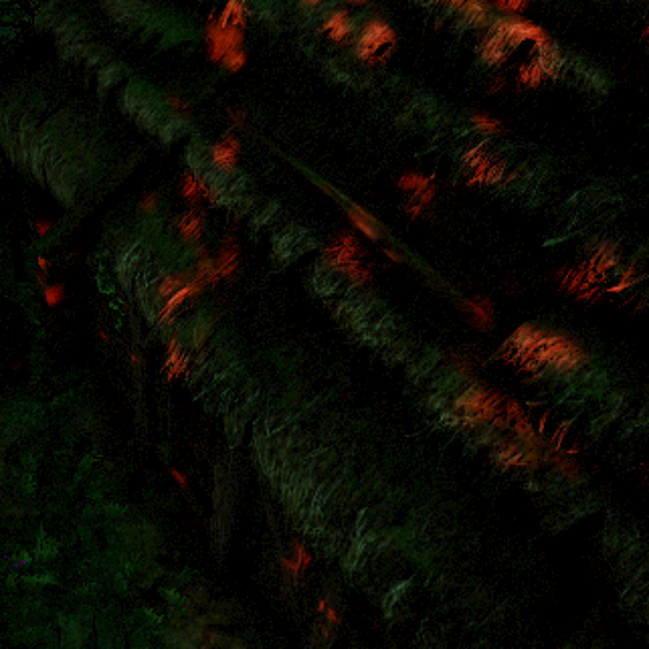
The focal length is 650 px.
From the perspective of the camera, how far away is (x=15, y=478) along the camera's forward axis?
7.37 m

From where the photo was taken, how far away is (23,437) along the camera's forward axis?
766cm

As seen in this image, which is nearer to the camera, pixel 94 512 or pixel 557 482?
pixel 557 482

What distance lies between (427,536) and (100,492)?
488 cm

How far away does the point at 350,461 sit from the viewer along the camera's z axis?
3.57m

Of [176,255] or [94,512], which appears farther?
[94,512]

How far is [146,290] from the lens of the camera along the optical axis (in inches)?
180

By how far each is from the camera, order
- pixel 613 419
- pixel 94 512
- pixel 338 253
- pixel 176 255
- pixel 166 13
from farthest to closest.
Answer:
pixel 94 512
pixel 166 13
pixel 176 255
pixel 338 253
pixel 613 419

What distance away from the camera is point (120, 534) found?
23.2 feet

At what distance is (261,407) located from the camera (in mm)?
3890

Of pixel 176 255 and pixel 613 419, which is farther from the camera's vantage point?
pixel 176 255

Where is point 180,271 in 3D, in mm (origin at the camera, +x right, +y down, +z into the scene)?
(-910, -378, 4420)

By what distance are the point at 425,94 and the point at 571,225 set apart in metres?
1.31

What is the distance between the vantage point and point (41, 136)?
5.41m

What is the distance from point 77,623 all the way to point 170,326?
3.52 m

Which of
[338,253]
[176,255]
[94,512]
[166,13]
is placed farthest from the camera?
[94,512]

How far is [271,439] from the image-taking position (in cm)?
385

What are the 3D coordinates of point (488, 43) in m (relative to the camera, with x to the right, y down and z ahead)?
(1.00, -1.71, 3.65)

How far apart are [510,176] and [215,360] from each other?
202cm

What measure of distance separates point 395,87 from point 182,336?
2011mm

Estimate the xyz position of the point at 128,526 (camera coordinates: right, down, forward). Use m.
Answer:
(-1.89, 1.97, 7.14)

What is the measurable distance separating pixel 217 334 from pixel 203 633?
11.7ft

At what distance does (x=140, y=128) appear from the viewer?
4780mm
